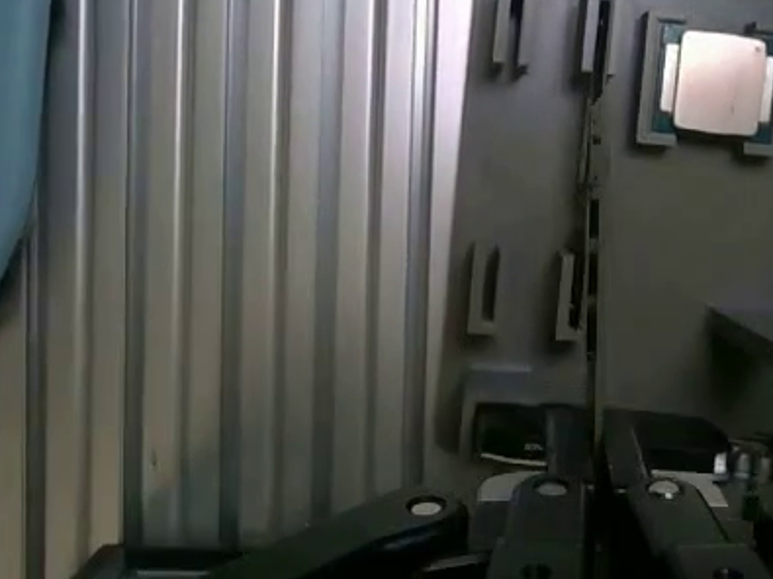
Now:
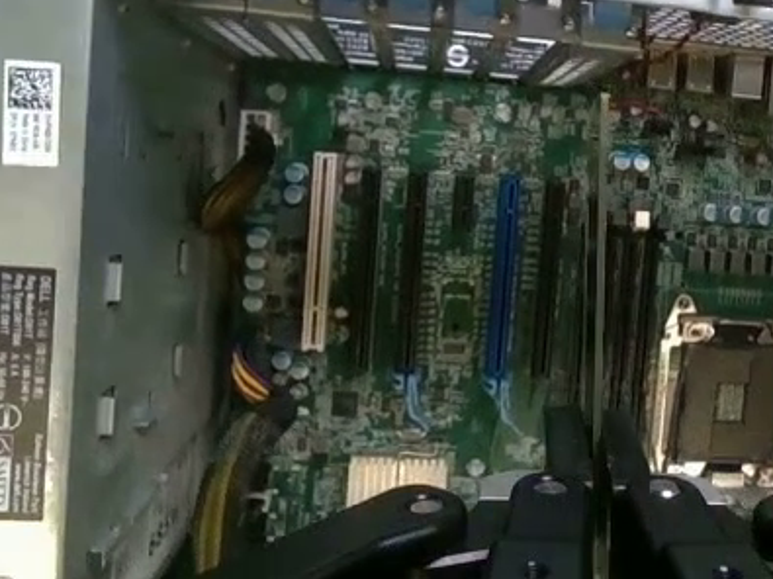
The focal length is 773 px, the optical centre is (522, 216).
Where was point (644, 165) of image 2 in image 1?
out of view
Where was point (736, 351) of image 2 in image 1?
out of view
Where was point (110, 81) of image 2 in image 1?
out of view
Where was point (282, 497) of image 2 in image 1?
out of view
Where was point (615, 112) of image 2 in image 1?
out of view
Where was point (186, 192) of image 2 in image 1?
out of view
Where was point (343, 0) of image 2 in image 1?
out of view
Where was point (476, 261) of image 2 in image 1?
out of view
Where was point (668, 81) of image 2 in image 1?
out of view
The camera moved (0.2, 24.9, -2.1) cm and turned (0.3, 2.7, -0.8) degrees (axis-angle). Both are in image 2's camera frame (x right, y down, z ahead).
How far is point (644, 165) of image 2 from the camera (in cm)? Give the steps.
In image 1: out of view, so can't triangulate
Depth by eye ≈ 36.3 cm
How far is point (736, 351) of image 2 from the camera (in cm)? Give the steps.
In image 1: out of view, so can't triangulate
Depth by eye ≈ 38.4 cm
